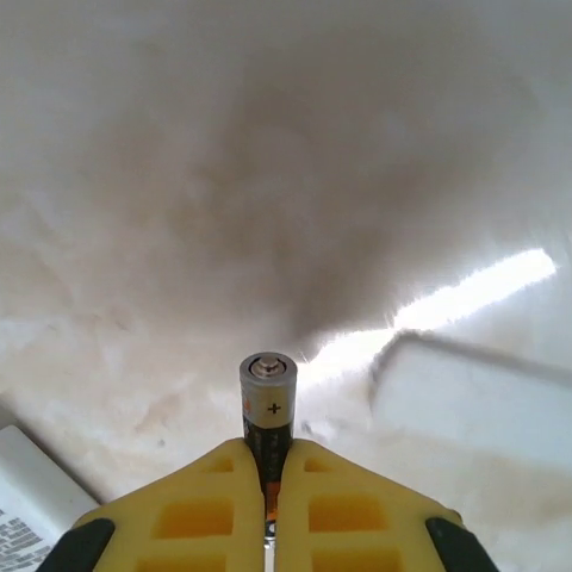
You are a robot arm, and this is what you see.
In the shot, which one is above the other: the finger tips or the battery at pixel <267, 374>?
the battery at pixel <267, 374>

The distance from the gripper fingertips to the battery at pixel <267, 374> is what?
2.3 centimeters

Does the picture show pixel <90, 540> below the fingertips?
yes

